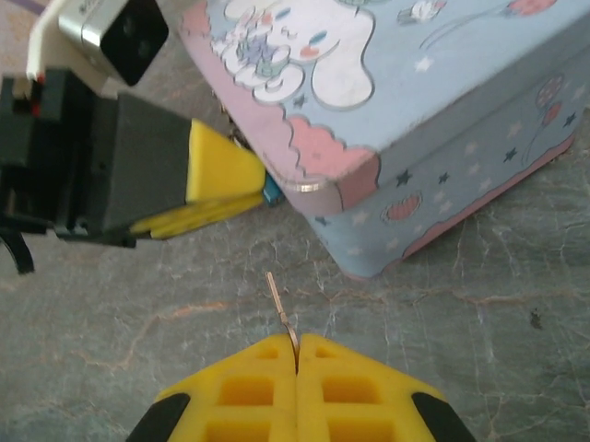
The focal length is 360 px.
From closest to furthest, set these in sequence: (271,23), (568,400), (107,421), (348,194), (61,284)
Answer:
1. (348,194)
2. (568,400)
3. (271,23)
4. (107,421)
5. (61,284)

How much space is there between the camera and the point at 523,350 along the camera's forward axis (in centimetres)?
14.4

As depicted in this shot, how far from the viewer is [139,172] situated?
14.8cm

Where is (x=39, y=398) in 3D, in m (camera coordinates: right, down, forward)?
(-0.236, 0.164, 0.324)

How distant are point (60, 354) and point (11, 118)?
28.6 centimetres

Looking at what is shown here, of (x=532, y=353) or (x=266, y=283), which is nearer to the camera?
(x=532, y=353)

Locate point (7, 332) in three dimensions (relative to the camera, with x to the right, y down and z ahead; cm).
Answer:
(-33.7, 13.3, 41.4)

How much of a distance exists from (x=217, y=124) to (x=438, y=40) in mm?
256

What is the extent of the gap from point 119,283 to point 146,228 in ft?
0.626

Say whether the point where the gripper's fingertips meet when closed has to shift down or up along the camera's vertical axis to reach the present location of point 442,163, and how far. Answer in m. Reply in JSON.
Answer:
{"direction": "up", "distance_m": 0.054}

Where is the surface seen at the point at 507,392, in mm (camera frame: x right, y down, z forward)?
(83, 69, 141)

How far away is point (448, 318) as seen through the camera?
0.164 m

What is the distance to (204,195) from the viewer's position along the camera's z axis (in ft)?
0.498

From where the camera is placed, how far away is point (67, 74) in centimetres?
14.3

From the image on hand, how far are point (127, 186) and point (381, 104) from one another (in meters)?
0.105

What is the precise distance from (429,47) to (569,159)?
10.0cm

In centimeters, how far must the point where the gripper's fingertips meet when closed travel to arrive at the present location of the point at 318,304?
11.1

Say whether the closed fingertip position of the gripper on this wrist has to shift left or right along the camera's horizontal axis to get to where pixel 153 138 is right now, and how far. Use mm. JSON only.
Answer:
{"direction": "left", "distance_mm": 61}

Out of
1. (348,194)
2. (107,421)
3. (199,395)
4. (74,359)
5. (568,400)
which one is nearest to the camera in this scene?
(199,395)

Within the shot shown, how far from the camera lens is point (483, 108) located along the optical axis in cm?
10.6

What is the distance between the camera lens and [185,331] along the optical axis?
25.3 cm

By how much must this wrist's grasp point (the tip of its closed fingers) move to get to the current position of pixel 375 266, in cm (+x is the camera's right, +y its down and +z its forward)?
(3.3, -1.4, 6.5)

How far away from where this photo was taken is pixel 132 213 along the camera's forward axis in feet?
0.479

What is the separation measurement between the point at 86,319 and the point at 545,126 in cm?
37.4

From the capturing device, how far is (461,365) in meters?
0.154

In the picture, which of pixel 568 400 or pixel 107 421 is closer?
pixel 568 400

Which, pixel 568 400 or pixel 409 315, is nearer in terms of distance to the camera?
pixel 568 400
